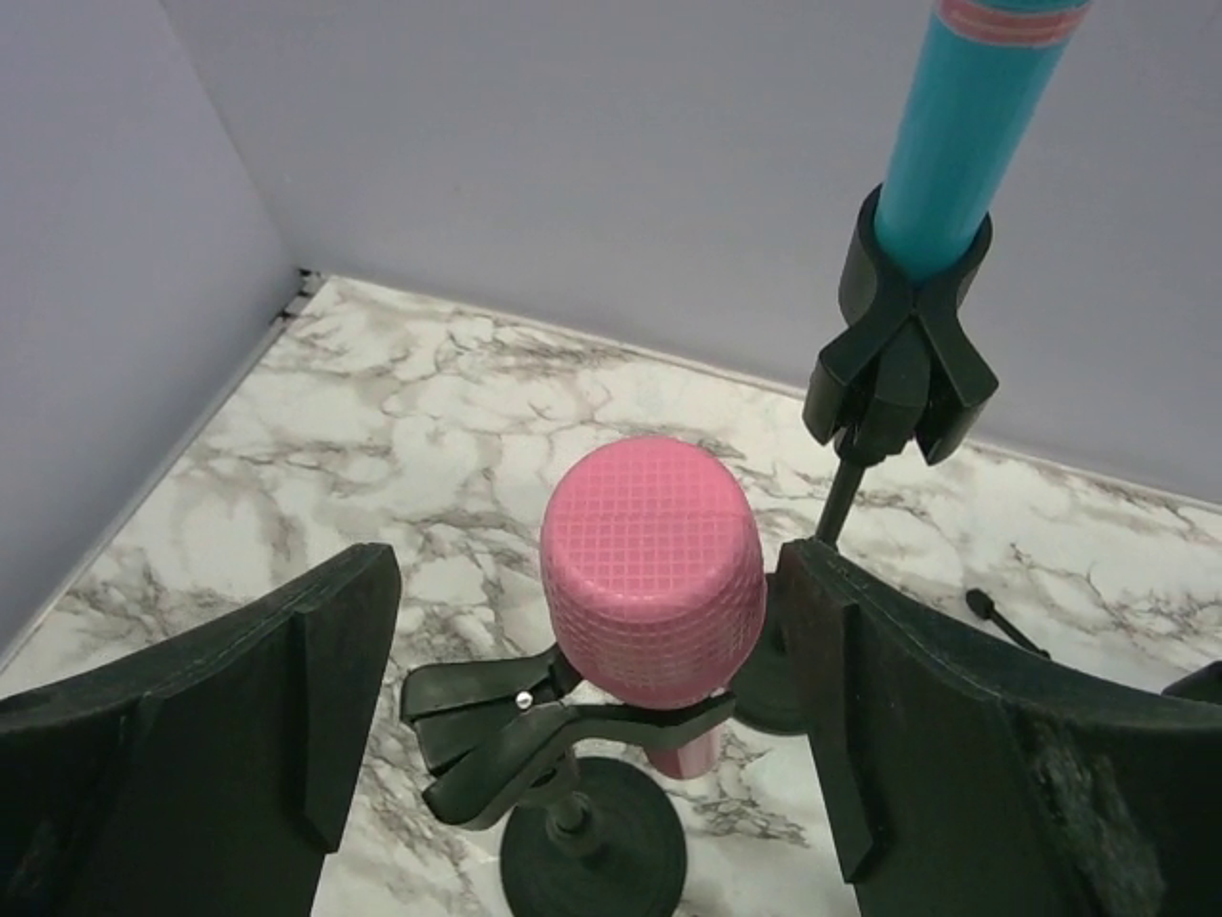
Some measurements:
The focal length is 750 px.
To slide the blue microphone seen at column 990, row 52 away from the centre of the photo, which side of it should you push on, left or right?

left

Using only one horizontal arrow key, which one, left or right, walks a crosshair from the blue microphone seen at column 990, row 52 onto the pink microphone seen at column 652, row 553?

left

